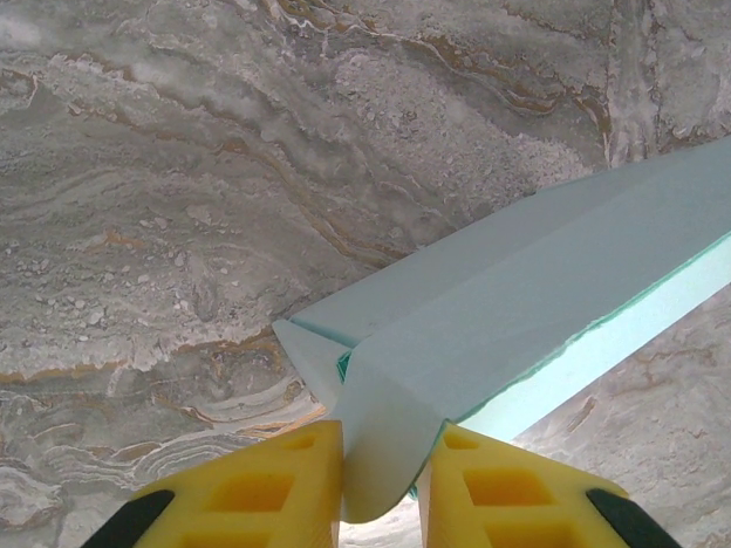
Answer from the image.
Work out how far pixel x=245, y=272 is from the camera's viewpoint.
0.200 m
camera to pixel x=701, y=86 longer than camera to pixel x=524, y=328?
Yes
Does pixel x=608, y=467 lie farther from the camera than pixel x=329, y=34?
Yes
